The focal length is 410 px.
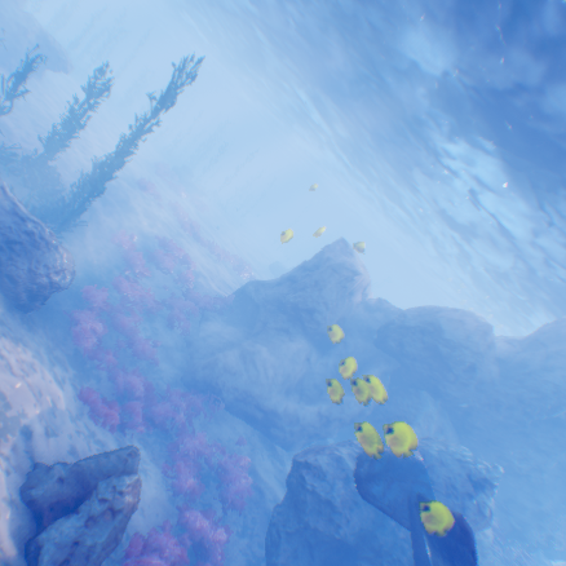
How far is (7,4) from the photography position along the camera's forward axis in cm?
2273

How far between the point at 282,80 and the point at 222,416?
28407 millimetres

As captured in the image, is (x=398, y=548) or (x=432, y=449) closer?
(x=398, y=548)

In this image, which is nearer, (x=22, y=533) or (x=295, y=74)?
(x=22, y=533)

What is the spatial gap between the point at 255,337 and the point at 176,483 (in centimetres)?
718

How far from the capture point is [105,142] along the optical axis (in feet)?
95.6

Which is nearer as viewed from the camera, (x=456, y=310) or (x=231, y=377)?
(x=231, y=377)

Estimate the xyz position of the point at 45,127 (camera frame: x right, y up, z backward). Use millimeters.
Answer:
(-12983, 8470, -21230)

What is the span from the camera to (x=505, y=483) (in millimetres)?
19178

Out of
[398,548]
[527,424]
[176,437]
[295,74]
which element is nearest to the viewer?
[398,548]

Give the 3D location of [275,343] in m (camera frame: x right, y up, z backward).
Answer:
(-0.41, -2.58, -17.61)

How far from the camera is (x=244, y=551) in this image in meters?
12.6

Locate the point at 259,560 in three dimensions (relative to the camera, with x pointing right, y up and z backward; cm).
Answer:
(-80, -857, -1258)

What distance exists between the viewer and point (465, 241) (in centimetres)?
2948

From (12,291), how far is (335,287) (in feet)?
40.0

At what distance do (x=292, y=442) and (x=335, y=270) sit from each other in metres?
7.42

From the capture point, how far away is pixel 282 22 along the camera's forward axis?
22867 millimetres

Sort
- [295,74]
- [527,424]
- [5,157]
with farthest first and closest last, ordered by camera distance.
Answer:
[295,74]
[527,424]
[5,157]

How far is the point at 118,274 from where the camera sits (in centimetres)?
1826

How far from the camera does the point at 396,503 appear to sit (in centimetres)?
1042

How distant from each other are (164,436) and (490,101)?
1514cm

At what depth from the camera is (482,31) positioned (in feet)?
37.7

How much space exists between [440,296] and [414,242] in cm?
2571
